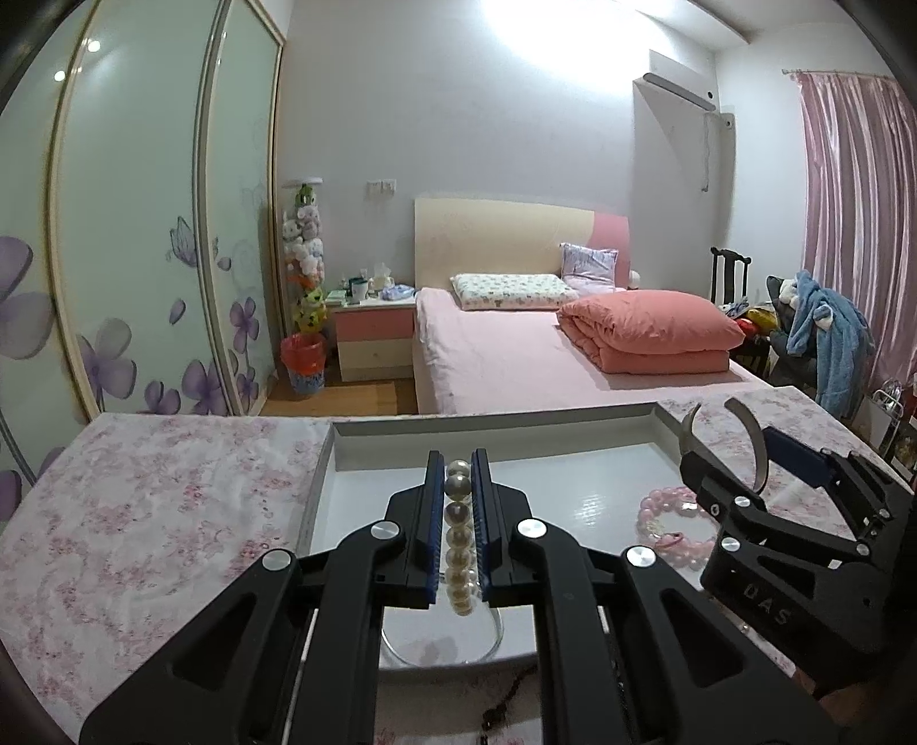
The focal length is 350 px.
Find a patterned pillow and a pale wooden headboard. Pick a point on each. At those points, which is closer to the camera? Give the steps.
Patterned pillow: at (479, 290), depth ≈ 179.4 cm
Pale wooden headboard: at (485, 236), depth ≈ 203.6 cm
Compare the depths: 179.4 < 203.6
Answer: patterned pillow
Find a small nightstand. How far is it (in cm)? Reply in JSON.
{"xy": [373, 332], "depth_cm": 189.6}
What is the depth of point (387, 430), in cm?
29.8
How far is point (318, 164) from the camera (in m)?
1.747
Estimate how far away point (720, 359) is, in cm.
116.4
